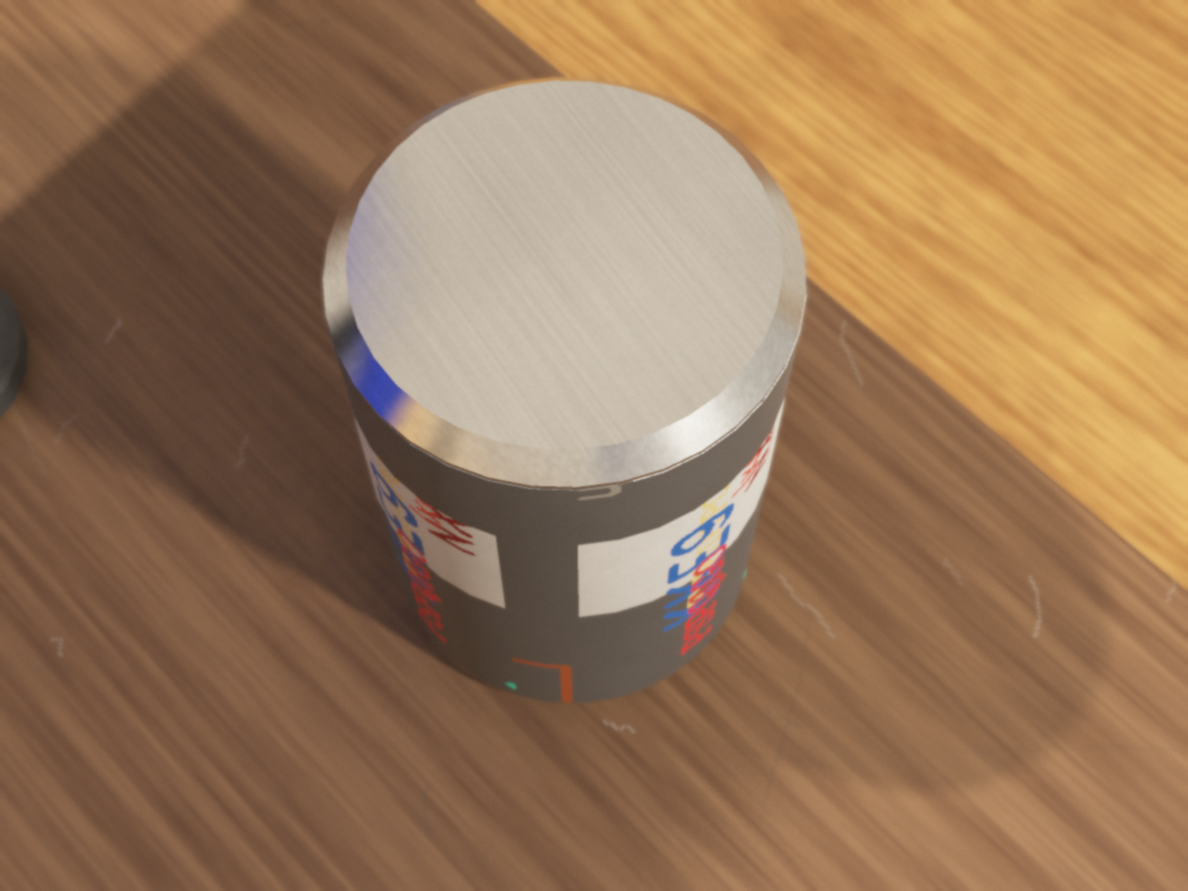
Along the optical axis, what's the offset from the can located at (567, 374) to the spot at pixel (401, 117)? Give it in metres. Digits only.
0.158

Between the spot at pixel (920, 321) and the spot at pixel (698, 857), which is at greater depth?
spot at pixel (920, 321)

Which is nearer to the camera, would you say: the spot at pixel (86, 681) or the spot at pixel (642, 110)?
spot at pixel (642, 110)

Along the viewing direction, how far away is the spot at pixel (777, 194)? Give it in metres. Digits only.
0.253

